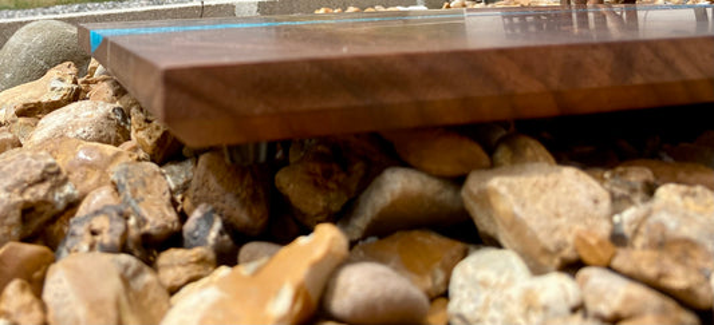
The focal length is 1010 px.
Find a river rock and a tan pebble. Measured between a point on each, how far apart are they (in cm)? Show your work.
River rock: at (537, 210), depth ≈ 35.5 cm
Tan pebble: at (594, 248), depth ≈ 34.2 cm
Difference across the image ≈ 2.1 cm
Depth difference = 35.5 - 34.2 = 1.3 cm
Total distance = √(difference across the image² + depth difference²) = √(2.1² + 1.3²) = 2.5 cm
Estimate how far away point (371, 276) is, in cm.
33.5
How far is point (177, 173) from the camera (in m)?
0.46
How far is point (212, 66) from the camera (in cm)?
33.8
